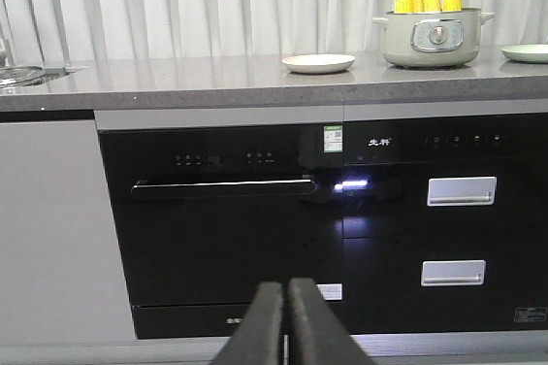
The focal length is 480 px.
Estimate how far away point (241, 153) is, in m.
1.16
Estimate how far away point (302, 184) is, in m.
1.15
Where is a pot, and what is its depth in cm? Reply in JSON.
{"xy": [427, 38], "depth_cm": 114.5}
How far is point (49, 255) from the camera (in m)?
1.25
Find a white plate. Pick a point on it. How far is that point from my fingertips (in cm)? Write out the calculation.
Where the fingertips would meet: pixel (284, 313), depth: about 12.0 cm
White plate: pixel (317, 66), depth: about 119.3 cm
Ahead = object depth - fingertip depth = 119.3 - 12.0 = 107.3 cm
Right of the fingertips: about 8.3 cm
Down from the fingertips: about -34.5 cm
Total distance = sqrt(ahead^2 + right^2 + down^2) = sqrt(107.3^2 + 8.3^2 + (-34.5)^2) = 113.0 cm
